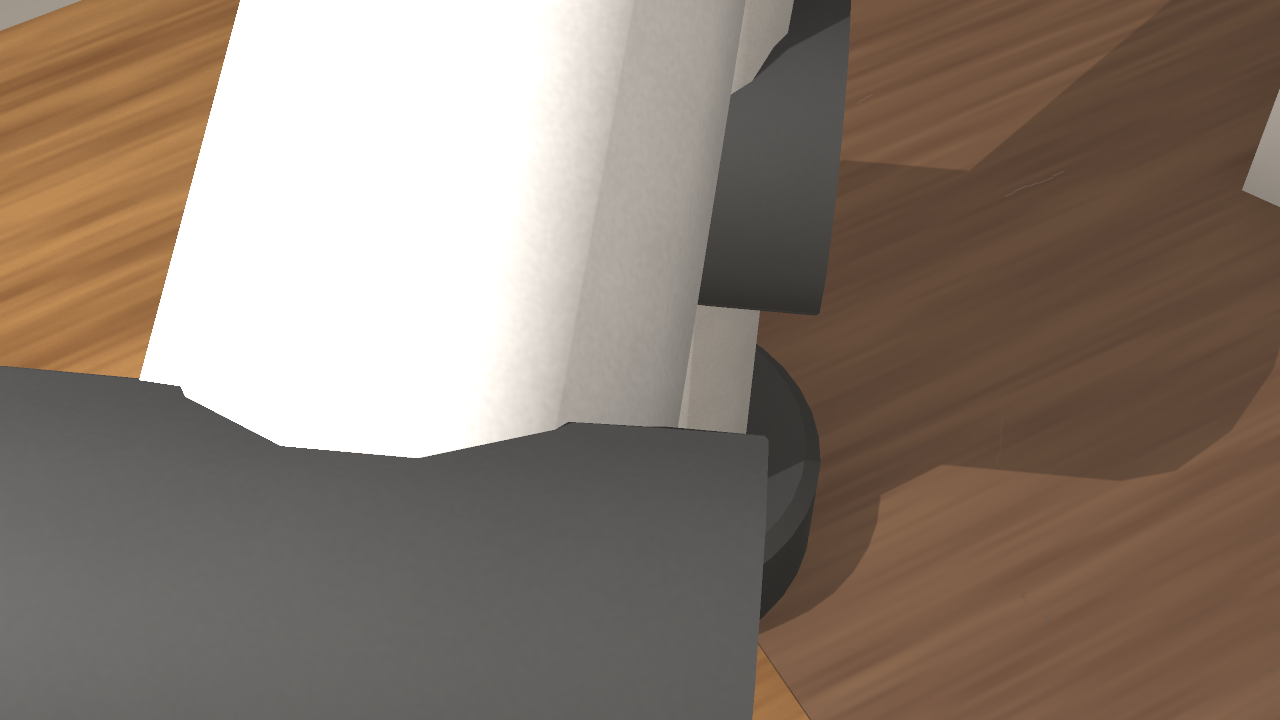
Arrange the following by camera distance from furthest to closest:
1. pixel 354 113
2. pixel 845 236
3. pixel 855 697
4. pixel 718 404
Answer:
pixel 845 236 → pixel 855 697 → pixel 718 404 → pixel 354 113

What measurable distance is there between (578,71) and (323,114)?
0.024 meters

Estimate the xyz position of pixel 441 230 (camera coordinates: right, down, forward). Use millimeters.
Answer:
(-18, -12, 185)

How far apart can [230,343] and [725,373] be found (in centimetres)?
27.8

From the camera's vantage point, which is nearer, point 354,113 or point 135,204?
point 354,113

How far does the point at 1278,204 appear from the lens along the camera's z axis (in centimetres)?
61.0

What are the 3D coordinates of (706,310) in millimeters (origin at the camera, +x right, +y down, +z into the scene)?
(14, -10, 434)

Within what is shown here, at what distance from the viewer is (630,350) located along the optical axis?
0.193 m

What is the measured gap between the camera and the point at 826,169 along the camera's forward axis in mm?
391

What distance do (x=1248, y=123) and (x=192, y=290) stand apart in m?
0.500

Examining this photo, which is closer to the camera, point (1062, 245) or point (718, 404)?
point (718, 404)

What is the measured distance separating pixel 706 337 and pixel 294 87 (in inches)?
9.92

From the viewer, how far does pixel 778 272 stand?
0.403 metres

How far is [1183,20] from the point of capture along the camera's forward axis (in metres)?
0.661

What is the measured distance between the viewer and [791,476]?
1.647 ft

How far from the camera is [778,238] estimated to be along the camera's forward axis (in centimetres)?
39.8

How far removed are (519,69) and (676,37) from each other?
0.79 inches

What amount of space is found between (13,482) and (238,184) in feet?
0.123

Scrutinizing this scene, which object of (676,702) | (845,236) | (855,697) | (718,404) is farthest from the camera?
(845,236)

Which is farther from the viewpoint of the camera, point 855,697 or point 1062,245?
point 1062,245

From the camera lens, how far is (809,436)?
1.677 feet

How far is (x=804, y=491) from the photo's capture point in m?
0.501

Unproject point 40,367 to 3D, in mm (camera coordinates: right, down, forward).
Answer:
(-164, 2, 562)
